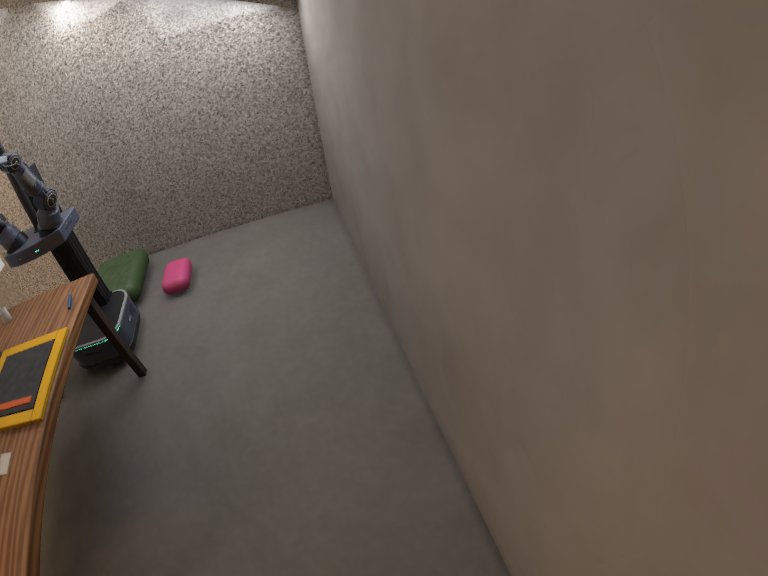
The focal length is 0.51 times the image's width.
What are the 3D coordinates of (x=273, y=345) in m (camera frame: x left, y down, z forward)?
(0.605, 0.315, 2.057)

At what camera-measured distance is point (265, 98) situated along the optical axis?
2478mm

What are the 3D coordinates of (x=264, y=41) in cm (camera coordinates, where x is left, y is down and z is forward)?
(81.9, -168.9, 220.8)

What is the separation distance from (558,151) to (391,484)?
140.9 centimetres

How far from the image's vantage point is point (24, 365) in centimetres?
108.1

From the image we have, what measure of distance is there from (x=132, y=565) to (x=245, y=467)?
2.469ft

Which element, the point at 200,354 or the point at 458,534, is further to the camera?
the point at 200,354

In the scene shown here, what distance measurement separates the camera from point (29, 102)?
5.745ft

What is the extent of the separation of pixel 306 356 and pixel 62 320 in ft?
4.061

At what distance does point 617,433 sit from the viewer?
44.9cm

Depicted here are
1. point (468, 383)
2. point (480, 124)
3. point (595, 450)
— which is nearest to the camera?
point (595, 450)

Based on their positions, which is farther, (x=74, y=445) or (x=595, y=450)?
(x=74, y=445)

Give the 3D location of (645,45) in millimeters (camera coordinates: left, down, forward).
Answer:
(-236, -219, 247)

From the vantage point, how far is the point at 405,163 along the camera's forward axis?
3.436 feet

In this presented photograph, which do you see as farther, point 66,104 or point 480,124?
point 66,104

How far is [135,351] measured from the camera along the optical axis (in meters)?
2.105

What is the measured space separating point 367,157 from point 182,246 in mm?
2179

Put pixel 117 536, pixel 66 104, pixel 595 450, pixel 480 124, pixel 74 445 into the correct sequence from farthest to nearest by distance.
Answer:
pixel 66 104, pixel 74 445, pixel 117 536, pixel 480 124, pixel 595 450

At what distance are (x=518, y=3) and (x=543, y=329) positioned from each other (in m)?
0.488

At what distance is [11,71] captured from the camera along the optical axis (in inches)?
60.59

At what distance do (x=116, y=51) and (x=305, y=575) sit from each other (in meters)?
3.168

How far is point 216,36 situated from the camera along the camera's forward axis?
6.794 ft

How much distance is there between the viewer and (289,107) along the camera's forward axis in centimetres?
258.0
